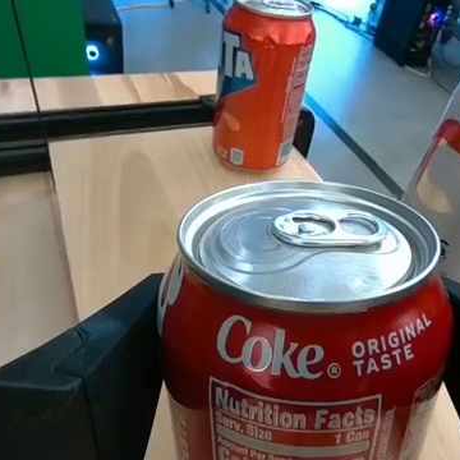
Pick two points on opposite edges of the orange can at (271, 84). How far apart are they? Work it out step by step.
Actual size ≈ 6.2 cm
Endpoints: (218, 80), (304, 88)
Size in pixels = √((304 − 218)² + (88 − 80)²) = 86 px
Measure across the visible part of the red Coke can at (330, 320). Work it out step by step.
Actual size ≈ 5.9 cm
Endpoints: (157, 320), (451, 320)
Size in pixels = 451 − 157 = 294 px
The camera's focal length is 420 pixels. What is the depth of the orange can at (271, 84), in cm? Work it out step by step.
Depth = focal length × actual size / size in pixels = 420 × 6.2 / 86 = 30.3 cm
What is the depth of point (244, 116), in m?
0.30
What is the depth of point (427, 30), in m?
2.90
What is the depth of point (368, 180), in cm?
192.8
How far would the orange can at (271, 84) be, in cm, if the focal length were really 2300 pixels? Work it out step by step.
Depth = focal length × actual size / size in pixels = 2300 × 6.2 / 86 = 165.8 cm
